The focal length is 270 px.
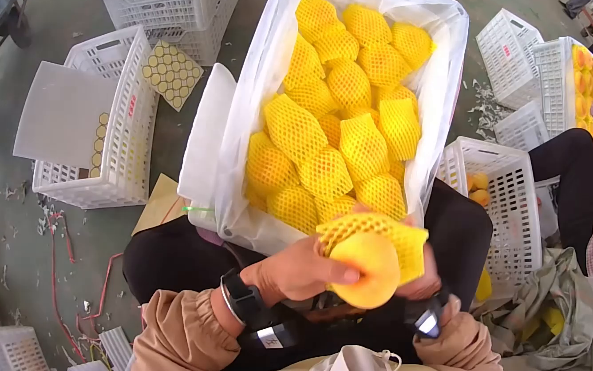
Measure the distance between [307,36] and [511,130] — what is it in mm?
924

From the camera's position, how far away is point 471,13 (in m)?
1.18

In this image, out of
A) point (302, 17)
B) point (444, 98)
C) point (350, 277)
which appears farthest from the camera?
point (302, 17)

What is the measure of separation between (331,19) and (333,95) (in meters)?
0.16

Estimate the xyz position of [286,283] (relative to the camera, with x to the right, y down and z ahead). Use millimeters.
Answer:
(-13, 100, 269)

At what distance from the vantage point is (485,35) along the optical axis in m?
0.97

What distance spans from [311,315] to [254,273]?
0.30 meters

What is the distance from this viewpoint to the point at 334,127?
503 millimetres

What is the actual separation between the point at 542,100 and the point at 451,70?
69.1 centimetres

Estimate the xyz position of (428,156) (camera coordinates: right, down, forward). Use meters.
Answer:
(0.235, -0.052, 0.448)

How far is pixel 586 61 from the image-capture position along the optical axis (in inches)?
18.62

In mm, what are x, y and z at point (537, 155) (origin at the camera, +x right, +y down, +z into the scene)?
(764, -97, 616)

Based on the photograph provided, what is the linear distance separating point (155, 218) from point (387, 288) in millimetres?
675

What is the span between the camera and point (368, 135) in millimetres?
463

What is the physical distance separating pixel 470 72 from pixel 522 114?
352mm

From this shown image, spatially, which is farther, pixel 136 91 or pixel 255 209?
pixel 136 91

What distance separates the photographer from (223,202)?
42.8 centimetres

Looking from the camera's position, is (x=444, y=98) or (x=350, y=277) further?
(x=444, y=98)

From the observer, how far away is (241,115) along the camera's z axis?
0.43m

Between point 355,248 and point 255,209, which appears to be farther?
point 255,209

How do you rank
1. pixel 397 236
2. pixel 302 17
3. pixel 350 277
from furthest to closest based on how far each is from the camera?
1. pixel 302 17
2. pixel 397 236
3. pixel 350 277

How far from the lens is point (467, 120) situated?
0.91 meters

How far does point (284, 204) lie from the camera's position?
466 mm
